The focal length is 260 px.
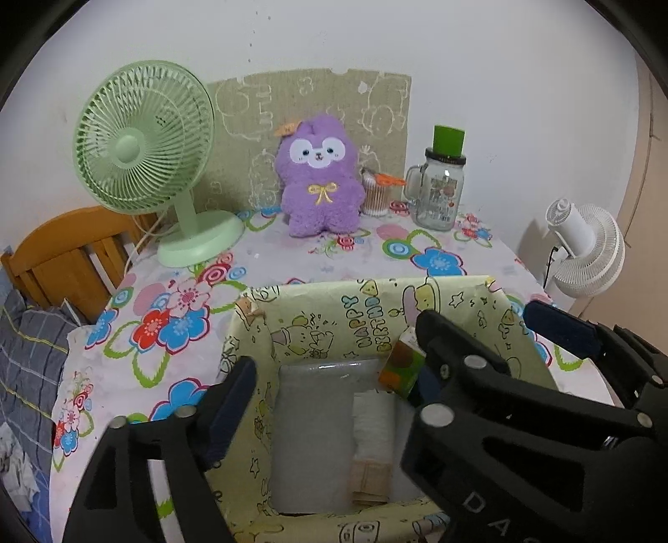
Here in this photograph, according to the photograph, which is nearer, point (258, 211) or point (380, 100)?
point (380, 100)

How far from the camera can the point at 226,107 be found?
1.154 ft

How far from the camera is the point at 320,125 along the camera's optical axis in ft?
1.244

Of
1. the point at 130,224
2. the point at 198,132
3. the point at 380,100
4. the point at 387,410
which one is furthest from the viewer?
the point at 130,224

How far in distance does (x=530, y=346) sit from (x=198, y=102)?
389 millimetres

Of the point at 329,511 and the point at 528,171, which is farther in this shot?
the point at 528,171

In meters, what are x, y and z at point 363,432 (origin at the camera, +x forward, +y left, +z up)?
(0.165, -0.020, -0.102)

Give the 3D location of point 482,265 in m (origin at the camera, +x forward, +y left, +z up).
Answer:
(0.351, -0.226, 0.040)

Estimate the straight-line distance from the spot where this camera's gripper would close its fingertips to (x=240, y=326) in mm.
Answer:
63

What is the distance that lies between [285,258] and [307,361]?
190 mm

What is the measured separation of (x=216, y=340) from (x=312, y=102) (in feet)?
1.396

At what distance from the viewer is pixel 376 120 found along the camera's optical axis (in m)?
0.409

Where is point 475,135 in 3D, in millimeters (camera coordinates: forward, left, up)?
(432, -309, 348)

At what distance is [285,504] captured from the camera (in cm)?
13.6

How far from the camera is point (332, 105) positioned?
383 millimetres

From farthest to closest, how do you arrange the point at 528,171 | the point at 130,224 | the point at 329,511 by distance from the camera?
the point at 528,171, the point at 130,224, the point at 329,511

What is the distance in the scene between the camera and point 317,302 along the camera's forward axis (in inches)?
6.83

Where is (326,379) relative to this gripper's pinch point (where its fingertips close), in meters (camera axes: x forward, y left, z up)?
(0.082, 0.008, -0.040)

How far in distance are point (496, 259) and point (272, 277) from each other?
35.5 cm

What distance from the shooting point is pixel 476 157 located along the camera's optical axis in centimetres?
46.9

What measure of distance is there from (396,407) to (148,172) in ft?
1.189

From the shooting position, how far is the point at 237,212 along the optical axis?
19.29 inches

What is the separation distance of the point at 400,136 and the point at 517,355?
0.461 meters

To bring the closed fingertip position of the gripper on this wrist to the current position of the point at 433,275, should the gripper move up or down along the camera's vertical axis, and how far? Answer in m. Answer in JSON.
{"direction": "up", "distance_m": 0.058}

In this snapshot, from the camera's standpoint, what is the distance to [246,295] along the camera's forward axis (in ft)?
0.541

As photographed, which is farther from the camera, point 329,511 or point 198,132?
point 198,132

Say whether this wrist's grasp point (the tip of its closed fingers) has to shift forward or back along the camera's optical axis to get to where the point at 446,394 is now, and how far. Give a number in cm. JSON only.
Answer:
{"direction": "back", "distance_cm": 6.4}
